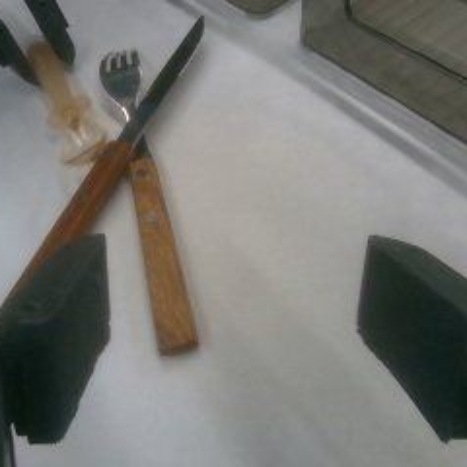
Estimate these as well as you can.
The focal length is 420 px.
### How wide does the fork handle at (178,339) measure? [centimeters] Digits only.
1.4

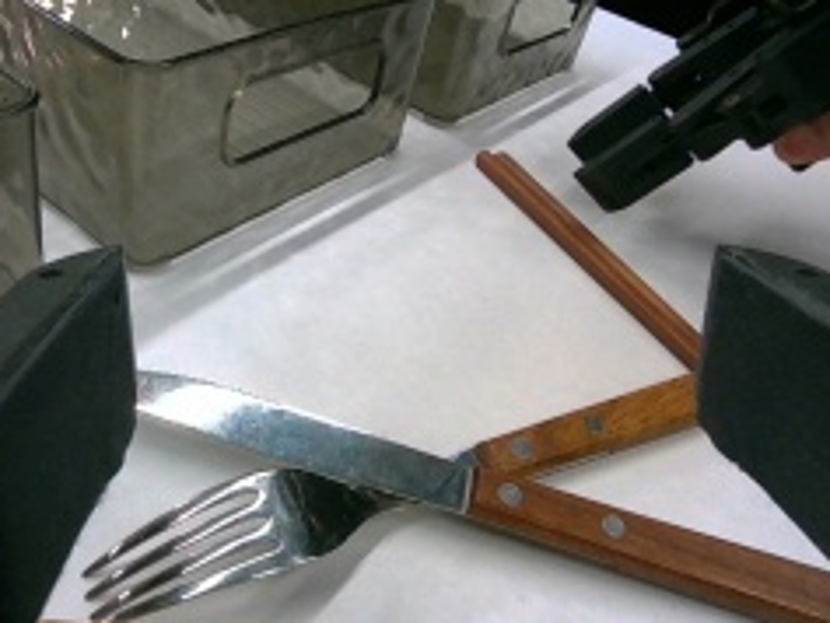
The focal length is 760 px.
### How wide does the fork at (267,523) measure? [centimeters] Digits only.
2.3

